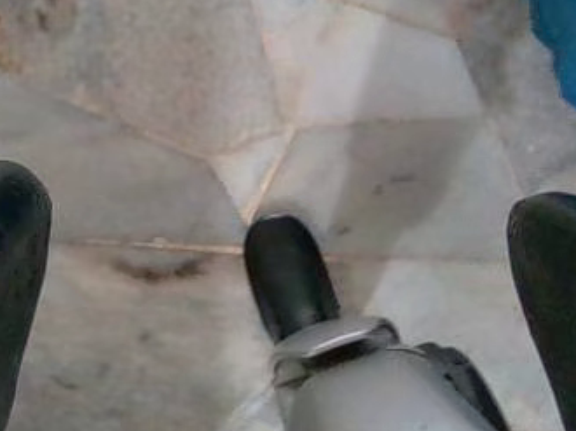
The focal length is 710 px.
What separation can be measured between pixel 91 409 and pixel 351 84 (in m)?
0.39

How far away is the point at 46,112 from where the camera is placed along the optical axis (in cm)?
62.5

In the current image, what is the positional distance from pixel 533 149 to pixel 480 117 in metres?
0.06

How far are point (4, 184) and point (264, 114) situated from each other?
1.804ft

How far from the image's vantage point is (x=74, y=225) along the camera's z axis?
2.086 ft

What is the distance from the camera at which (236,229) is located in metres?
0.64

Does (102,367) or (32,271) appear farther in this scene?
(102,367)

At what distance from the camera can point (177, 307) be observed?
64.5 cm

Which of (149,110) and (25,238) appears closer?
(25,238)

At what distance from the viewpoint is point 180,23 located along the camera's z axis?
62.0 cm

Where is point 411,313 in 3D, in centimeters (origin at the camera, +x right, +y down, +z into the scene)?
(10.9, 8.8, 65.0)

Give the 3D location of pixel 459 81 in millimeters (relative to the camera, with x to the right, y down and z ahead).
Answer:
(153, -121, 632)

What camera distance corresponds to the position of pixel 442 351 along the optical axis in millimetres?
286

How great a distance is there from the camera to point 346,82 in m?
0.63

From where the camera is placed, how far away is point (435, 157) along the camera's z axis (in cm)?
63.7

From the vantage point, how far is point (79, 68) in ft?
2.04

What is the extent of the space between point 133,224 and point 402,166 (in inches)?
9.86

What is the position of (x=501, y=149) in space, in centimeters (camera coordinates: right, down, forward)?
(19.0, -6.0, 63.8)

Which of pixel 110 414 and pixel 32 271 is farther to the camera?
pixel 110 414

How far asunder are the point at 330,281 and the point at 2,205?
22.22 inches

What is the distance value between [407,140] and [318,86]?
94 millimetres
